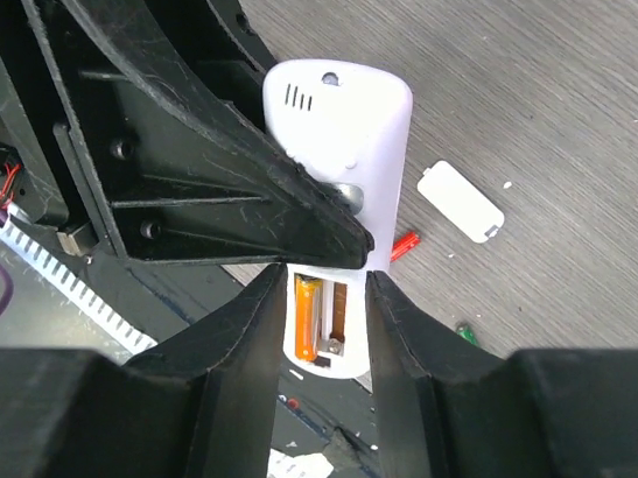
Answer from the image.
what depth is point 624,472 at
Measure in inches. 1.1 inches.
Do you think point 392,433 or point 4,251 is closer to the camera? Point 392,433.
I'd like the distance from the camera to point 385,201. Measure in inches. 5.6 inches.
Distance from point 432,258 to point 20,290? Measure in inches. 14.8 inches.
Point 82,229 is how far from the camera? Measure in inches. 5.7 inches.
